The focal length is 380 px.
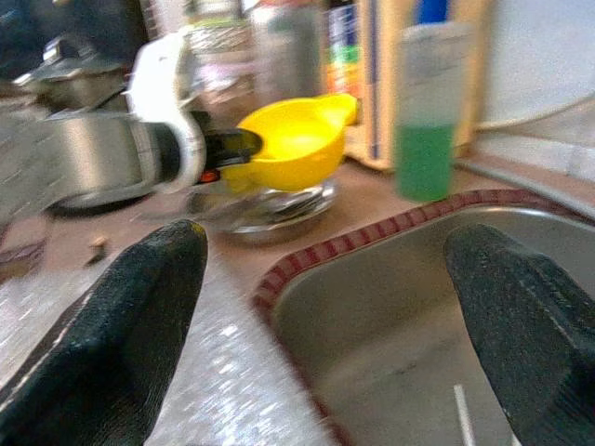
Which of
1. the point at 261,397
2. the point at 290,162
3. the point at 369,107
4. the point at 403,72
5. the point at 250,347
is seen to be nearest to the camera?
the point at 261,397

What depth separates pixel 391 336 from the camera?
1.328 feet

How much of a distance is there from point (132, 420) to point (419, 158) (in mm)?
363

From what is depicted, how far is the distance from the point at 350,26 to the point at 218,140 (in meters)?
0.225

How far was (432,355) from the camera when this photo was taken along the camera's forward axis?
1.327ft

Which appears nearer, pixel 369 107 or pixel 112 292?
pixel 112 292

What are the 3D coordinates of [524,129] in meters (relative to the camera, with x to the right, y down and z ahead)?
(0.278, -0.108, 0.451)

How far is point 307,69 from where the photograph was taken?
466 millimetres

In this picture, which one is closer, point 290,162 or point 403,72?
point 290,162

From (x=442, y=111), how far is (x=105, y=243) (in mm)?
362

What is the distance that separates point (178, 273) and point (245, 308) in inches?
6.67

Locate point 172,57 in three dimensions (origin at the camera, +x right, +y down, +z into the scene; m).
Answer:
(-0.095, -0.123, 0.284)

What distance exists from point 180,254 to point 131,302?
0.021 m

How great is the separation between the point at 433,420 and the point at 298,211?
23.4 cm

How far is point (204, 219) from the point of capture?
36.4 cm

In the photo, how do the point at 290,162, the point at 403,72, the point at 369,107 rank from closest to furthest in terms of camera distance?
the point at 290,162, the point at 403,72, the point at 369,107

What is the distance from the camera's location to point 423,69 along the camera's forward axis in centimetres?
34.1

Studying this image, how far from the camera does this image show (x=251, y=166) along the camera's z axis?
12.90 inches

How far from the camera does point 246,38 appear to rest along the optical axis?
487mm

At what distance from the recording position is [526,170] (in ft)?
1.456

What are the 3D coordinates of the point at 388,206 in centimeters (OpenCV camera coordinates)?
(9.7, -1.2, 39.7)

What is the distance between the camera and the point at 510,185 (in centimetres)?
41.7
